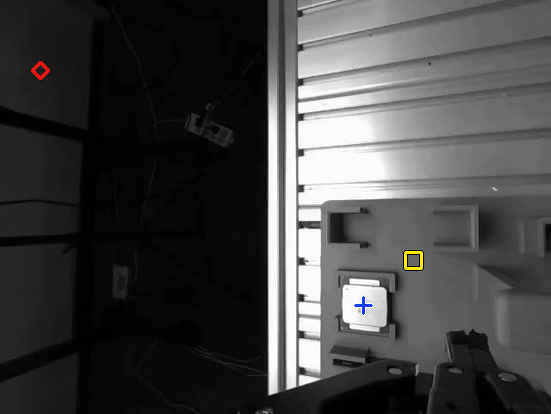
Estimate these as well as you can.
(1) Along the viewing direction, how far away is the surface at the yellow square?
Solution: The scene depth at the surface at the yellow square is 293 mm.
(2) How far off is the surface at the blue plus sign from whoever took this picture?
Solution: The camera is separated from the surface at the blue plus sign by 289 mm.
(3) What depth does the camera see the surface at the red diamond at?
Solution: In camera coordinates, the surface at the red diamond has a depth of 1416 mm.
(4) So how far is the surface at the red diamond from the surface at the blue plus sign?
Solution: The actual distance between the surface at the red diamond and the surface at the blue plus sign is close to 1686 mm.
